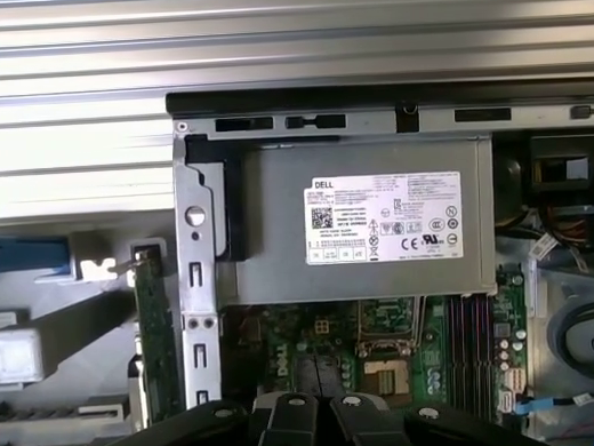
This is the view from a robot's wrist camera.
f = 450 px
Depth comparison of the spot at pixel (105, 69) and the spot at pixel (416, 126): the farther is the spot at pixel (105, 69).
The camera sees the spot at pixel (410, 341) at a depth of 36.4 cm.
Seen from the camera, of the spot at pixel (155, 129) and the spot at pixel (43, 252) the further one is the spot at pixel (155, 129).
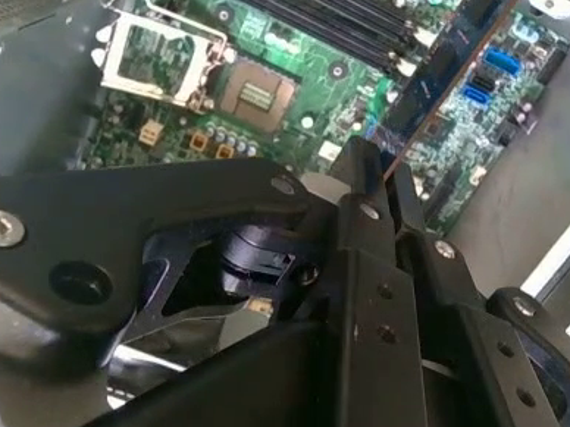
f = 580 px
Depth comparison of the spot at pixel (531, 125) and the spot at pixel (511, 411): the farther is the spot at pixel (531, 125).
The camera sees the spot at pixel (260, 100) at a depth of 37.1 cm.
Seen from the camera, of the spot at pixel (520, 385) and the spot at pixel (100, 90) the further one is the spot at pixel (100, 90).
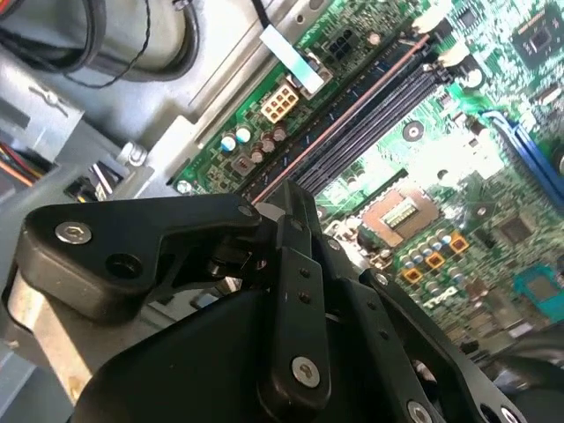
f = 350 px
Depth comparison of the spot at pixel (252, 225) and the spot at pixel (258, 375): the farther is the spot at pixel (252, 225).
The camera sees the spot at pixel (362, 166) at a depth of 20.9 cm.
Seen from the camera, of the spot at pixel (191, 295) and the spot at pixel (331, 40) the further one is the spot at pixel (191, 295).
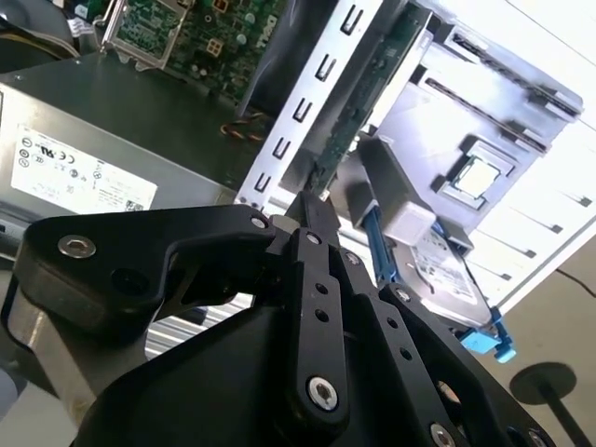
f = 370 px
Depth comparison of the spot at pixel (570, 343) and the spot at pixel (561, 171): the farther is the spot at pixel (570, 343).
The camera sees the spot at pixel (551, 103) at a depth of 31.5 cm.
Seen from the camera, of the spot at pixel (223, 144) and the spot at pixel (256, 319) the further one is the spot at pixel (223, 144).
